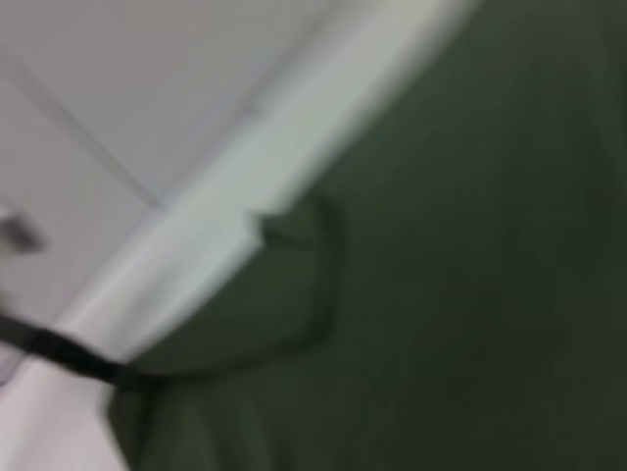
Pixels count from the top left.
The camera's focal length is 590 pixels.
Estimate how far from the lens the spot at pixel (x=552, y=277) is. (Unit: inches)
13.3 in
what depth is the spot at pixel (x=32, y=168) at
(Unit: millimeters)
776 mm
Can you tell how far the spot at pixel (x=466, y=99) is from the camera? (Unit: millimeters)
524 mm
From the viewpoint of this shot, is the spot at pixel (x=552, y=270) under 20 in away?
Yes
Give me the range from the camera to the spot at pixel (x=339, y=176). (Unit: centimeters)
56.9 cm
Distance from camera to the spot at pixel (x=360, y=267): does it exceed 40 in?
No
